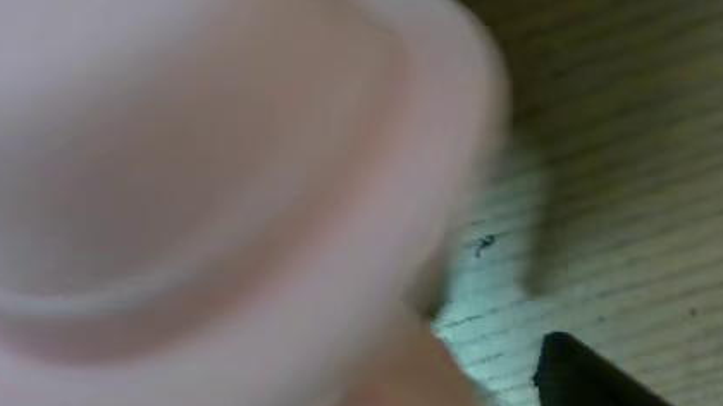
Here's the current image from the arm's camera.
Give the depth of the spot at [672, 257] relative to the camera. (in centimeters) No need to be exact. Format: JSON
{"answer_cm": 10}
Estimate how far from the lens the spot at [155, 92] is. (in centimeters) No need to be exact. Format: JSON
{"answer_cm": 7}
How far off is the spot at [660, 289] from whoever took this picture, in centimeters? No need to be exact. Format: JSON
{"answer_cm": 11}
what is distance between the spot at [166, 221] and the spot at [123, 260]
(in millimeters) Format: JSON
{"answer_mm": 8}
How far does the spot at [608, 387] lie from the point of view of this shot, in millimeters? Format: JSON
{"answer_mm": 76}
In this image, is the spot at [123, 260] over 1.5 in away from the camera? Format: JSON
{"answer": true}
